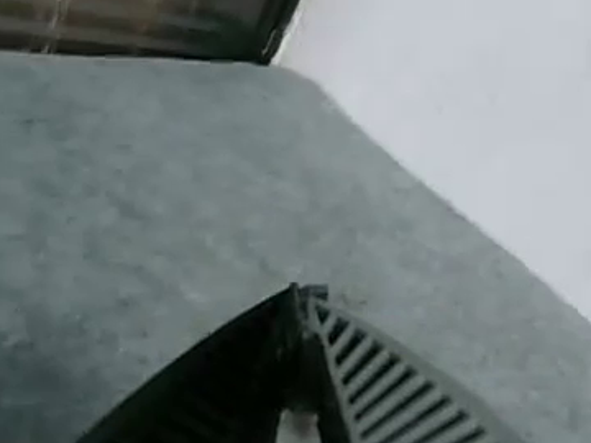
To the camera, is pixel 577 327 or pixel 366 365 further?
pixel 577 327

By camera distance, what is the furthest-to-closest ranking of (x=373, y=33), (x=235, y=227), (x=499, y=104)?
(x=373, y=33), (x=499, y=104), (x=235, y=227)

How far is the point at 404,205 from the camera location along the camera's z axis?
20.25 inches

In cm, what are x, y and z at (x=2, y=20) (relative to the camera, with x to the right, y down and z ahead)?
(-18.8, -13.0, 48.9)

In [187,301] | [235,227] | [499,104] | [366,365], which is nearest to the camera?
[366,365]

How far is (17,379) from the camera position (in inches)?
10.58

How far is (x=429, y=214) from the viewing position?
0.519 meters

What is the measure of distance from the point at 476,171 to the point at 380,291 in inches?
6.70

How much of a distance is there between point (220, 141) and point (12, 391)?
9.75 inches

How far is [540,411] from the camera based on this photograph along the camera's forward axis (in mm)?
378

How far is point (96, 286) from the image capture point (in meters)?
0.324

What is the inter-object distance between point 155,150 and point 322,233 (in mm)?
110

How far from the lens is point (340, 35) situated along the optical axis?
2.043 ft

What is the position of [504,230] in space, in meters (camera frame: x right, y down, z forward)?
(0.150, 0.007, 0.523)

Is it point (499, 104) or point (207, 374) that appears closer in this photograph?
point (207, 374)

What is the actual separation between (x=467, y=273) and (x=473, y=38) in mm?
180

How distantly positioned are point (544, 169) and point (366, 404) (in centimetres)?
43.7

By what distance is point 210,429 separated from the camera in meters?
0.099

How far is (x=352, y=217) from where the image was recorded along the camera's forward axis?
471mm

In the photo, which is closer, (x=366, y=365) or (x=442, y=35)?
(x=366, y=365)

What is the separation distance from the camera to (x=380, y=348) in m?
0.111

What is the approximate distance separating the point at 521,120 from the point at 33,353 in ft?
1.190

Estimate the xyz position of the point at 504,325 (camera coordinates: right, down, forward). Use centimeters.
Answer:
(12.5, 6.2, 43.5)
